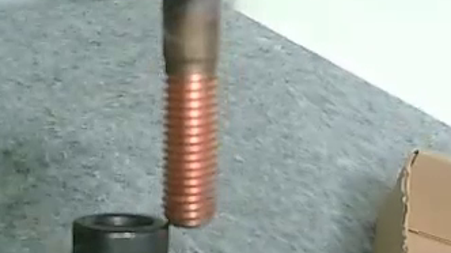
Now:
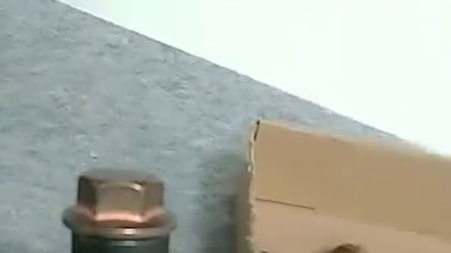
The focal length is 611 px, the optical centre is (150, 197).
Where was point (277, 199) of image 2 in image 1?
[426, 232]
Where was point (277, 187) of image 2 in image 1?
[425, 219]
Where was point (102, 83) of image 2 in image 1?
[250, 88]
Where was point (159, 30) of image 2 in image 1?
[312, 40]
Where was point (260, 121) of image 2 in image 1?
[417, 151]
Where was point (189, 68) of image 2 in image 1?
[339, 82]
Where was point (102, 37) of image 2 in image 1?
[254, 41]
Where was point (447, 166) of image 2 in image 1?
out of view
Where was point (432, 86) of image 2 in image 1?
out of view
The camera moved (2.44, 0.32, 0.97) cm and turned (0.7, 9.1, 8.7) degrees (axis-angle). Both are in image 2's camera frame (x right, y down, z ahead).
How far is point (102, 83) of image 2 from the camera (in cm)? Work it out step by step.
In image 1: (250, 88)
Lens distortion: small
Without the rotation = (250, 88) rotated by (-0.7, -9.1, -8.7) degrees = (136, 90)
Shift in x = 136 − 102 = 34 px
Pixels from centre = 136 − 150 = -14 px
Depth = (focal length × move right − pixels from centre × move ahead) / shift = (611 × 2.44 − (-14) × 0.97) / 34 = (1490.84 − (-13.58)) / 34 = 1504.42 / 34 = 44.2 cm
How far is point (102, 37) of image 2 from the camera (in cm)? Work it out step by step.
In image 1: (254, 41)
Lens distortion: small
Without the rotation = (254, 41) rotated by (-0.7, -9.1, -8.7) degrees = (132, 44)
Shift in x = 132 − 102 = 30 px
Pixels from centre = 132 − 150 = -18 px
Depth = (focal length × move right − pixels from centre × move ahead) / shift = (611 × 2.44 − (-18) × 0.97) / 30 = (1490.84 − (-17.46)) / 30 = 1508.3 / 30 = 50.3 cm
